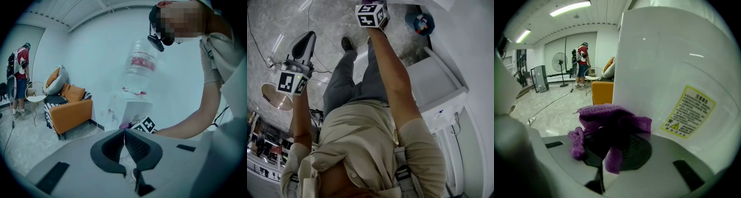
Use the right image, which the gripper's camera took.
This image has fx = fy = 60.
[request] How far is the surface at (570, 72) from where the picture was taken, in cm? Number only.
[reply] 243.5
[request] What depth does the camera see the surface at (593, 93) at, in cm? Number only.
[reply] 83.5
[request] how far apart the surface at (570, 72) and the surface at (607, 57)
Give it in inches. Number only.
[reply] 83.6
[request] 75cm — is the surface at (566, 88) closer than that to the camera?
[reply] no
